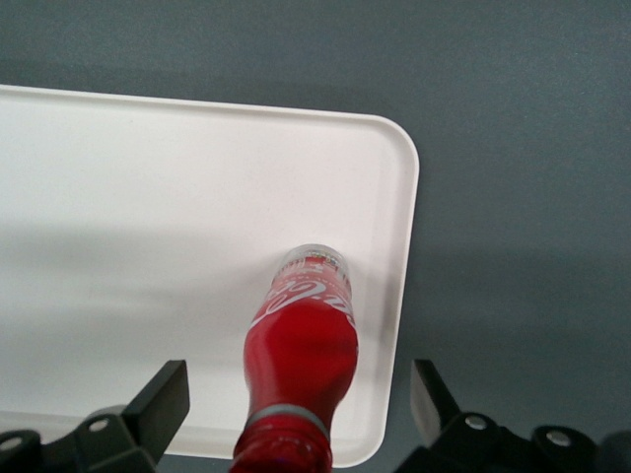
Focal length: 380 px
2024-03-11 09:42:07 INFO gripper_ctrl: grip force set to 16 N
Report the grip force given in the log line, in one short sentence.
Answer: The grip force was set to 16 N.
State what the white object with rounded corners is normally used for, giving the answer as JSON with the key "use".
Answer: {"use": "holding or carrying items"}
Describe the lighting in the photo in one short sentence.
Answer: The lighting is soft and rather dim, with faint, diffuse shadows.
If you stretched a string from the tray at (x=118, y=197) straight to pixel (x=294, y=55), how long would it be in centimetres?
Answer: About 15.6 centimetres, straight-line.
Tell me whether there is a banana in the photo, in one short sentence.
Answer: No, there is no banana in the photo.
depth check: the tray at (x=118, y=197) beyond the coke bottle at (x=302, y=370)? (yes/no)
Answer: yes
